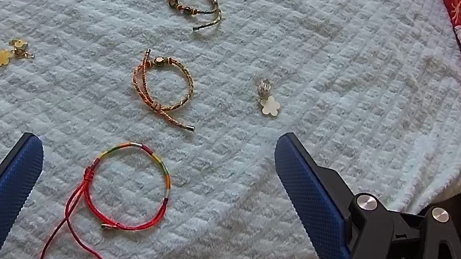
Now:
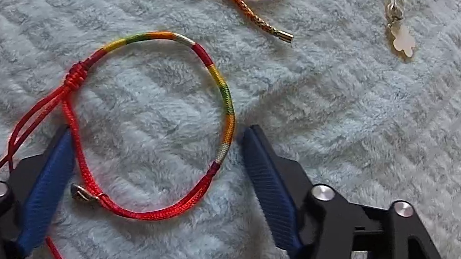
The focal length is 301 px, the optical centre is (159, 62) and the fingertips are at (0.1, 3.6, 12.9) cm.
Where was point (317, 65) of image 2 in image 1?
[210, 139]
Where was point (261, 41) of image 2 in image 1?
[178, 133]
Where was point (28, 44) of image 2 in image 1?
[58, 156]
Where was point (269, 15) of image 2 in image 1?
[181, 117]
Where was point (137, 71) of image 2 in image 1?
[119, 162]
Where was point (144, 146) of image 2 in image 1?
[131, 196]
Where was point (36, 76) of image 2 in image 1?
[68, 173]
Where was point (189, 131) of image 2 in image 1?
[149, 185]
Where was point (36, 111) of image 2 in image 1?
[77, 192]
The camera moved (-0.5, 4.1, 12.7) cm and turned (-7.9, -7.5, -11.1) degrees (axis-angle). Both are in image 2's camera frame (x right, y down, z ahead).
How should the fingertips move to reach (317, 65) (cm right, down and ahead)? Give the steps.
Same point in image 1: (210, 139)
Lens distortion: too large to triangulate
Depth: about 12.2 cm
Right of the camera: about 7.1 cm
Down from the camera: about 0.2 cm
From the fingertips = (right, down, depth) - fingertips = (7.1, 0.2, 12.2) - (0.1, 3.6, 12.9) = (7.0, -3.4, -0.7) cm
Between the fingers? no
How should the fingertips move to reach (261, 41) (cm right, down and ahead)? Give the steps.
Same point in image 1: (178, 133)
Lens distortion: too large to triangulate
Depth: about 12.7 cm
Right of the camera: about 4.5 cm
Down from the camera: about -0.9 cm
From the fingertips = (right, down, depth) - fingertips = (4.5, -0.9, 12.7) - (0.1, 3.6, 12.9) = (4.4, -4.5, -0.2) cm
Between the fingers? no
